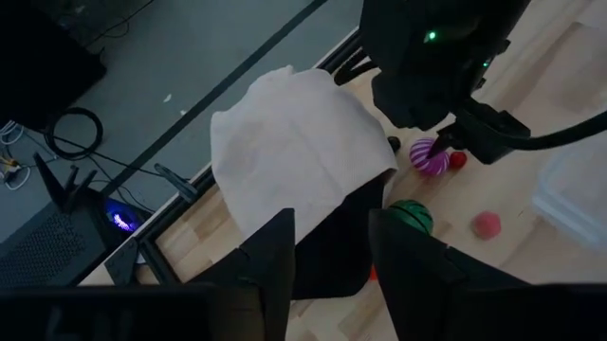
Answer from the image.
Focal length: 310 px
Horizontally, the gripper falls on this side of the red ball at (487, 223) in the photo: left
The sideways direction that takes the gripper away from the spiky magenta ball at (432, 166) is left.
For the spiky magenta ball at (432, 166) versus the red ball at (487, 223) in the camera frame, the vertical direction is up.
